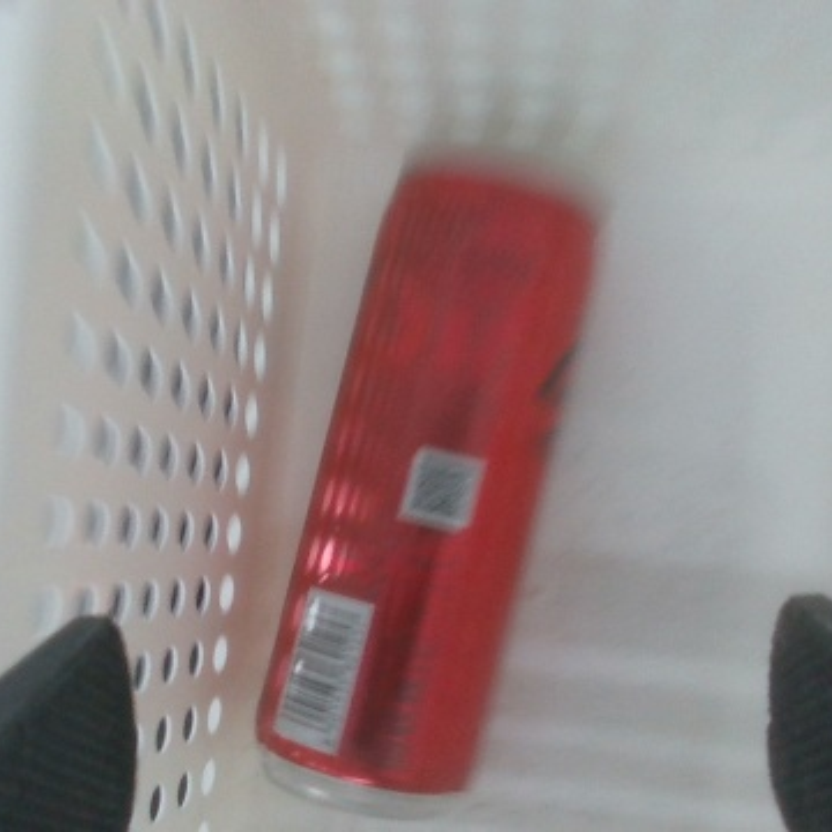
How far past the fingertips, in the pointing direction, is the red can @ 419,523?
10.1 centimetres.
